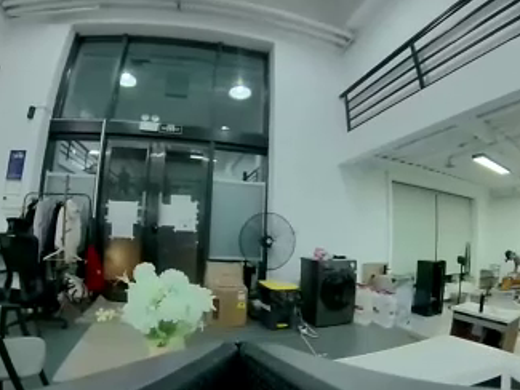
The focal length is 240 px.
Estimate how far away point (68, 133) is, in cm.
341.4
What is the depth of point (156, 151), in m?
3.710
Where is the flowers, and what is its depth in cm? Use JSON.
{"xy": [167, 301], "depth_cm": 38.2}
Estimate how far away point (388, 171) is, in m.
4.404
